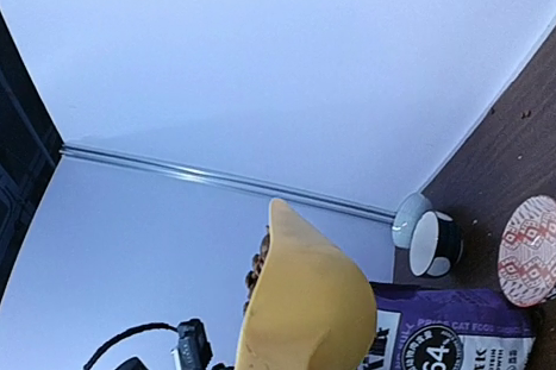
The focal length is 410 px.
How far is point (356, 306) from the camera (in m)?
0.13
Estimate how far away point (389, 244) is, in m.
1.00
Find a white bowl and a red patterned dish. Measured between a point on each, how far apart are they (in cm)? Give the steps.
White bowl: pixel (416, 206), depth ~ 69.5 cm
Red patterned dish: pixel (539, 245), depth ~ 38.1 cm
Offset across the image ~ 7.0 cm
Depth offset = 69.5 - 38.1 = 31.4 cm
Distance = sqrt(offset across the image**2 + depth offset**2) = sqrt(7.0**2 + 31.4**2) = 32.2 cm
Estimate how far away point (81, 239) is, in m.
0.95
